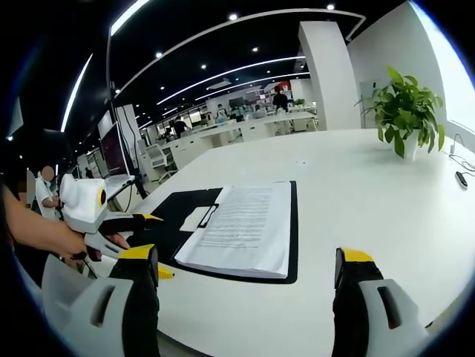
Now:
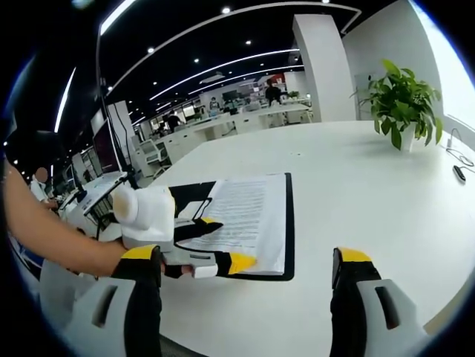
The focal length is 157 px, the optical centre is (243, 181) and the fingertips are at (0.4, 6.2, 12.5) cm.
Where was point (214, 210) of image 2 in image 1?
[220, 215]
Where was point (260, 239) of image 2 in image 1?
[264, 240]
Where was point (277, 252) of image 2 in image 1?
[281, 256]
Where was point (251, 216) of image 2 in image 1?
[256, 221]
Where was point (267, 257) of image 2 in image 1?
[271, 259]
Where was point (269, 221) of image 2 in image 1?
[273, 225]
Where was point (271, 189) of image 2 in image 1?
[276, 195]
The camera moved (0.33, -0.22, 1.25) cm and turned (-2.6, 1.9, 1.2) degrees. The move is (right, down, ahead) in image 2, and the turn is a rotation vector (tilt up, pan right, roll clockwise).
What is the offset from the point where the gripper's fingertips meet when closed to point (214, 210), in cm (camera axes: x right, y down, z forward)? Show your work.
Match in image 1: (220, 215)
Lens distortion: small
Corrected for the turn = (220, 215) rotated by (2.6, -1.9, -1.2) degrees = (216, 208)
Shift in x = 216 − 214 = 2 px, too small to triangulate
Estimated depth ≈ 36.1 cm
Right of the camera ≈ -7.0 cm
Down from the camera ≈ 6.9 cm
From the fingertips = (right, down, depth) − fingertips = (-7.0, 6.9, 36.1) − (0.4, 6.2, 12.5) = (-7.4, 0.7, 23.6) cm
Would the fingertips close on that exact spot? no
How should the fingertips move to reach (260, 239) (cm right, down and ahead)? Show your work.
Match in image 1: (264, 240)
Lens distortion: small
Corrected for the turn = (264, 240) rotated by (2.6, -1.9, -1.2) degrees = (260, 231)
Shift in y = 231 − 239 = -8 px, too small to triangulate
Estimated depth ≈ 25.3 cm
Right of the camera ≈ 2.9 cm
Down from the camera ≈ 9.8 cm
From the fingertips = (right, down, depth) − fingertips = (2.9, 9.8, 25.3) − (0.4, 6.2, 12.5) = (2.5, 3.6, 12.8) cm
Would the fingertips close on that exact spot? no
